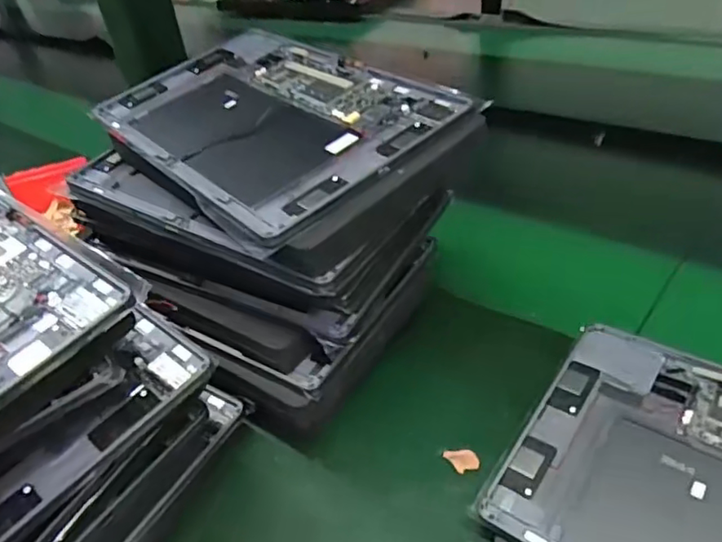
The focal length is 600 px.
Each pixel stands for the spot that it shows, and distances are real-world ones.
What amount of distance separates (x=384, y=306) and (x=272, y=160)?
0.12 metres

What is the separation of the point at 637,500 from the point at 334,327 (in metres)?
0.19

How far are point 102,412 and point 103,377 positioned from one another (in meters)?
0.03

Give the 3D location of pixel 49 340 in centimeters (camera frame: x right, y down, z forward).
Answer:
(-14.6, 3.3, 27.2)

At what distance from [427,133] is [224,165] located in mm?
129

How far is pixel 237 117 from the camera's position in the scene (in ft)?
1.41

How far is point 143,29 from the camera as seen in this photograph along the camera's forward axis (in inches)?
20.02

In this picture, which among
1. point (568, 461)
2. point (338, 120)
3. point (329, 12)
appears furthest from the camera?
point (329, 12)

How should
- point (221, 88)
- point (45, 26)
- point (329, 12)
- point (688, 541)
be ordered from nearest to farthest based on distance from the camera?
point (688, 541) → point (221, 88) → point (329, 12) → point (45, 26)

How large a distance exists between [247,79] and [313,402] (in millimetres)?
257

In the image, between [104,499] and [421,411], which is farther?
[421,411]

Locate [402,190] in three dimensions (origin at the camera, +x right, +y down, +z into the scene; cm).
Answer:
(2.3, -4.6, 34.6)

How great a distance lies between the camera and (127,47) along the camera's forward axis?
1.670 ft

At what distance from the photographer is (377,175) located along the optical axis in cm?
34.4

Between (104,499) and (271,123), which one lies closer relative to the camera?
(104,499)

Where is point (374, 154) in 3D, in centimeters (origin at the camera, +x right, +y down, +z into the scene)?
(0.8, -7.0, 36.3)

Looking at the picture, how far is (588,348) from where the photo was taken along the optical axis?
408 mm

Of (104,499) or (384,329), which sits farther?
(384,329)

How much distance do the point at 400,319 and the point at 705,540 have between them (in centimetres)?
21.3

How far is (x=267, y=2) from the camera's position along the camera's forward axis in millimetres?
1258

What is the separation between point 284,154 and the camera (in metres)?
0.38

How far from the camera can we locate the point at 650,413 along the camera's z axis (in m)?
0.37

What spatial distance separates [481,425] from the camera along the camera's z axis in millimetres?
399
